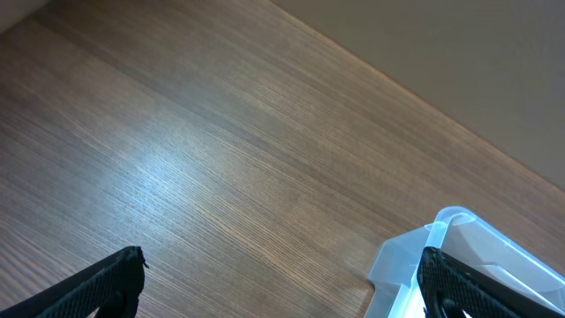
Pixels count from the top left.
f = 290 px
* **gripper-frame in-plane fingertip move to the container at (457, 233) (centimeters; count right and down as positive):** [18.8, 13.5]
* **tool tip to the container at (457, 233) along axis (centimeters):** 17.1
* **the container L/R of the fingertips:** right
